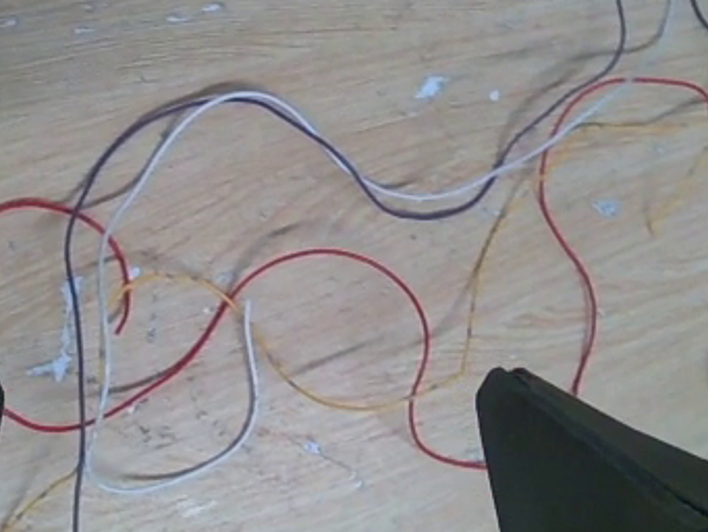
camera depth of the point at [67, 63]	0.29 meters
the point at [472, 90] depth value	0.38 meters
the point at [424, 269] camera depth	0.37 meters
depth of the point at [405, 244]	0.37 meters
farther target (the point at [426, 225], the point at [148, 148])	the point at [426, 225]
